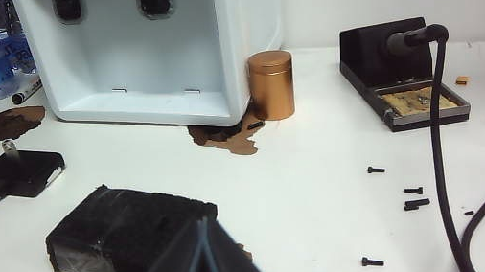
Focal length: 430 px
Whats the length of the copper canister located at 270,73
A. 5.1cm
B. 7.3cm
B

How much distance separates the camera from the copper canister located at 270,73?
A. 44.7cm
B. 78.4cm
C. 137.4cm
A

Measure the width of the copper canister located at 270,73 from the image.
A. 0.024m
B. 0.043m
B

